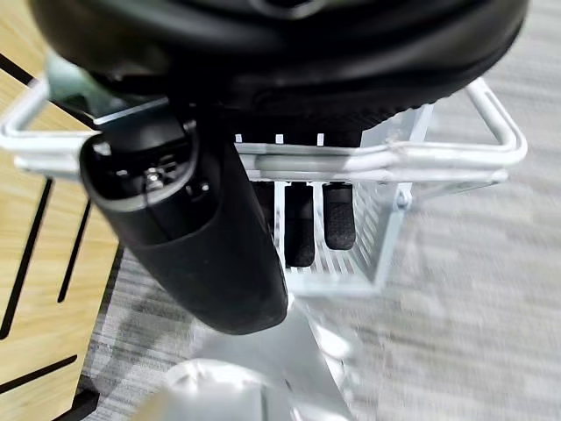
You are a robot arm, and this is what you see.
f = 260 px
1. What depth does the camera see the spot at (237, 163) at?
Approx. 6.3 cm.
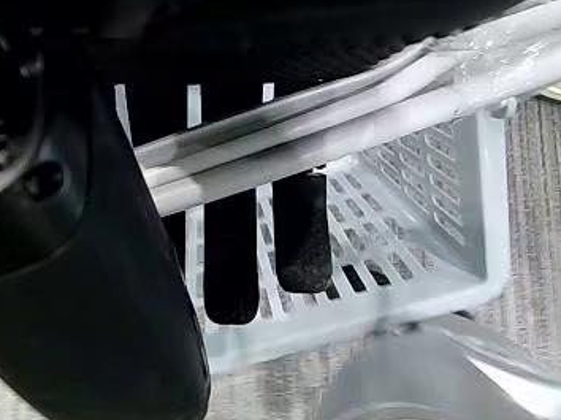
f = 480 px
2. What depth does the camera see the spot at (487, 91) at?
Approx. 10.8 cm.
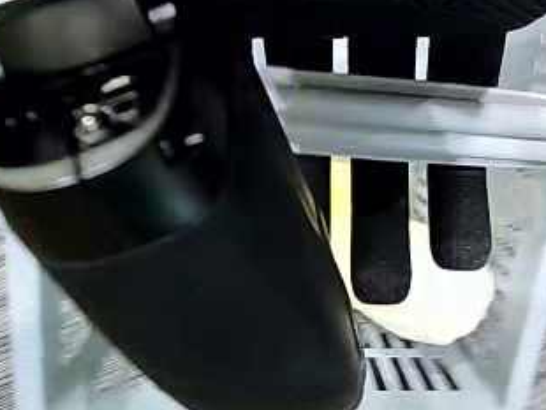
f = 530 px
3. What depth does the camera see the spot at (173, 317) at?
Approx. 6.4 cm.
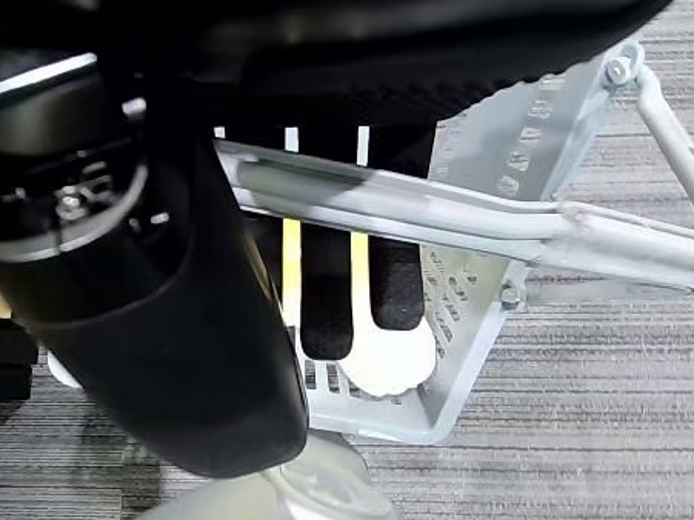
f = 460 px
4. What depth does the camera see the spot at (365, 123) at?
Approx. 8.5 cm.
